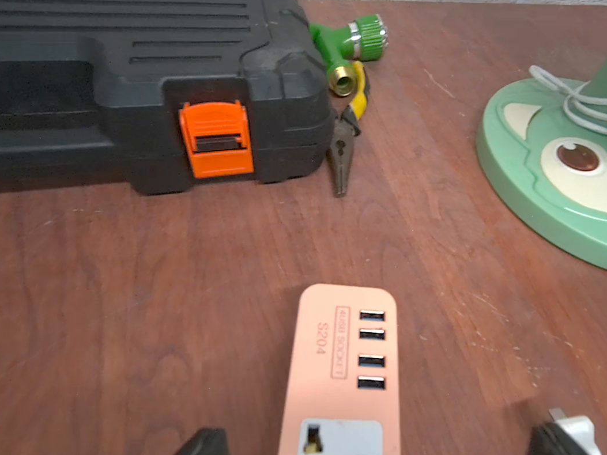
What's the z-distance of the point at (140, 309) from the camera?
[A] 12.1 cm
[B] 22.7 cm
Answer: [B]
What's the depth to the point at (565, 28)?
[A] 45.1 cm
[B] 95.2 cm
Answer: [A]
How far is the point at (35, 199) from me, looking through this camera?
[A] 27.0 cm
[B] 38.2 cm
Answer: [A]
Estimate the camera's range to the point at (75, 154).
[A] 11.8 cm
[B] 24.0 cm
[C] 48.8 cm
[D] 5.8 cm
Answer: [B]
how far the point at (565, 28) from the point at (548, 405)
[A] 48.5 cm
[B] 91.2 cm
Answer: [A]
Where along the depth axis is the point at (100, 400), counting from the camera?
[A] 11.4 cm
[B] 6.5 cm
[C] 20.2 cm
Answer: [C]
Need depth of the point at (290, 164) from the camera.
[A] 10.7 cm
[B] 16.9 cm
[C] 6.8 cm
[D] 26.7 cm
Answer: [D]
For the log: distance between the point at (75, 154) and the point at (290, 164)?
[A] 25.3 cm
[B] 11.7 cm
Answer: [B]
